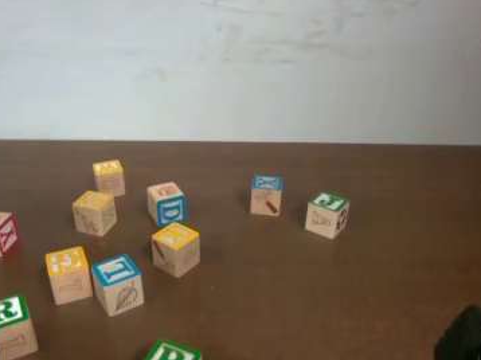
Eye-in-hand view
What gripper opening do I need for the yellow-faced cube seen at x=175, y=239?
Around 3.9 cm.
